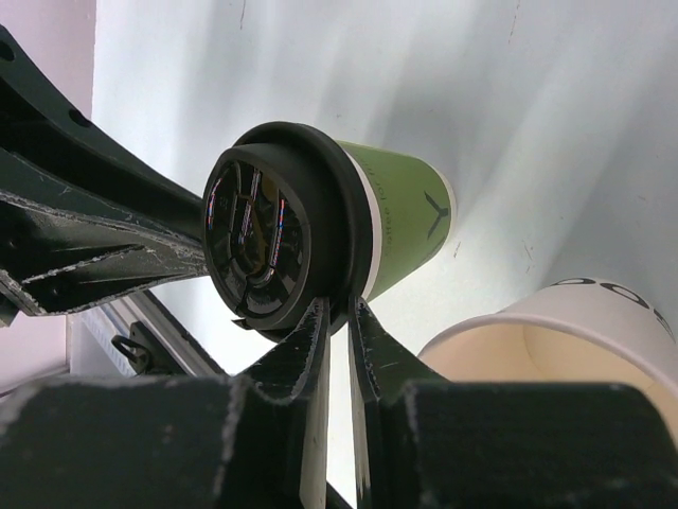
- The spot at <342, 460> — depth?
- About 13.0in.
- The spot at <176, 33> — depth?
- About 14.6in.
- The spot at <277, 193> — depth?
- About 6.0in.
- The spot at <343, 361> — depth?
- About 4.4in.
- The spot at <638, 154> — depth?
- About 7.1in.
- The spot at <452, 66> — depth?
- About 8.8in.
